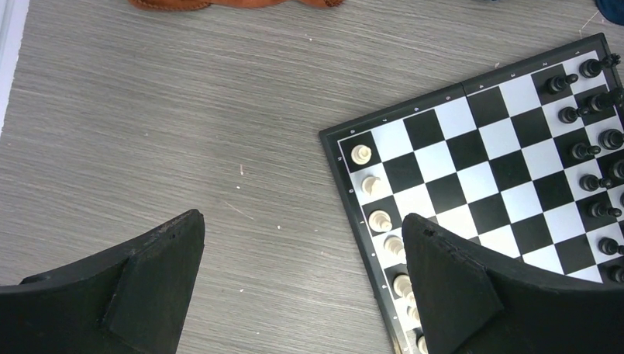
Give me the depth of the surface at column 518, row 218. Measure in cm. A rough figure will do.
31 cm.
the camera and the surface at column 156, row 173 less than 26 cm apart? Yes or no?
No.
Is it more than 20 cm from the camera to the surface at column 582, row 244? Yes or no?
Yes.
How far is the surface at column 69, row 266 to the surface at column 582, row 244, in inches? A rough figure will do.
15 in.
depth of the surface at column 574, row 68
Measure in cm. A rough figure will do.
31 cm.
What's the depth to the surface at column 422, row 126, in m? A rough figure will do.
0.31 m.
